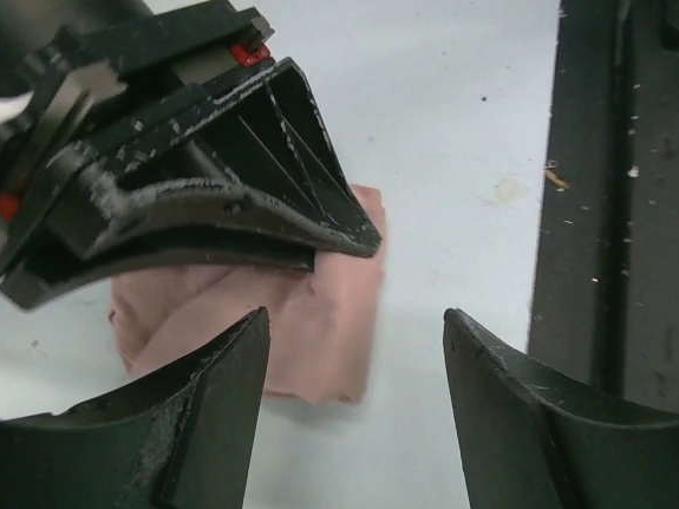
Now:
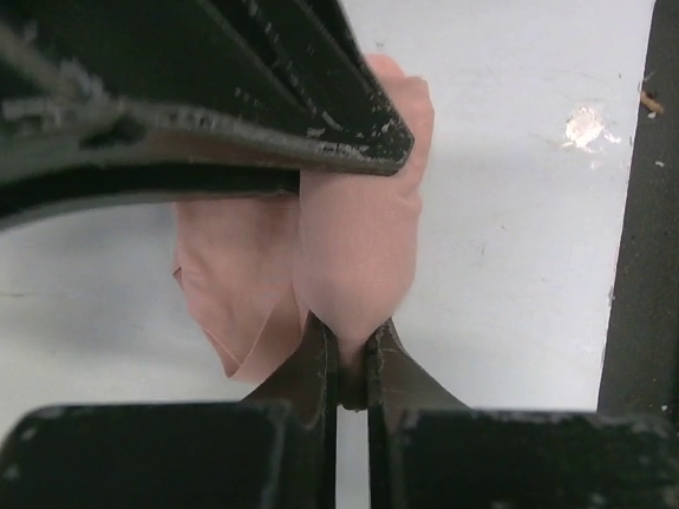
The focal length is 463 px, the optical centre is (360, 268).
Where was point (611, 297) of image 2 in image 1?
[530, 306]
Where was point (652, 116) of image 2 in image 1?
[560, 190]
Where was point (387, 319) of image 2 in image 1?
moved
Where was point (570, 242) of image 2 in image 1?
[500, 267]
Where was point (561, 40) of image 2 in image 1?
[491, 137]
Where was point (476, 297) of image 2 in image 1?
[431, 306]
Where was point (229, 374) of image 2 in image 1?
hidden
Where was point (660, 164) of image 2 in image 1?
[568, 222]
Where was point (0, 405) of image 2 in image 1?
[51, 390]
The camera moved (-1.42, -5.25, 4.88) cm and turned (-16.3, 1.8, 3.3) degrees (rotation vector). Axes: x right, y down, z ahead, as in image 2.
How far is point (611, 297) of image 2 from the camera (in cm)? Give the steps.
Same point in image 1: (530, 306)
Lens distortion: small
Corrected for the turn = (530, 306) rotated by (16.3, -1.8, -3.3) degrees = (515, 164)
Disparity in y = 164 − 297 = -133 px
Pixels from centre = 164 − 268 = -104 px
Depth = (focal length × move down − pixels from centre × move ahead) ÷ disparity = (463 × (-5.25) − (-104) × 4.88) ÷ (-133) = (-2430.75 − (-507.52)) ÷ (-133) = -1923.23 ÷ (-133) = 14.5 cm
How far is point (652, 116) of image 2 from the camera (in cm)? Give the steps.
Same point in image 1: (560, 190)
Lens distortion: small
Corrected for the turn = (560, 190) rotated by (16.3, -1.8, -3.3) degrees = (552, 33)
Disparity in x = 552 − 652 = -100 px
Pixels from centre = 552 − 360 = 192 px
Depth = (focal length × move right − pixels from centre × move ahead) ÷ disparity = (463 × (-1.42) − 192 × 4.88) ÷ (-100) = (-657.46 − 936.96) ÷ (-100) = -1594.42 ÷ (-100) = 15.9 cm
